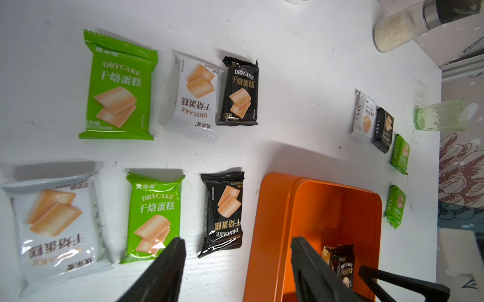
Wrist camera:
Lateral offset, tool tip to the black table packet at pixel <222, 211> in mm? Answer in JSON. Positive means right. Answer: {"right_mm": -19}
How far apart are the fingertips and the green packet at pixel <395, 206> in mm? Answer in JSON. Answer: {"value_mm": 443}
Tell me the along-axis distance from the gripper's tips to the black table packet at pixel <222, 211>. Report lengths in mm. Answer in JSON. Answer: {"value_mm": 76}
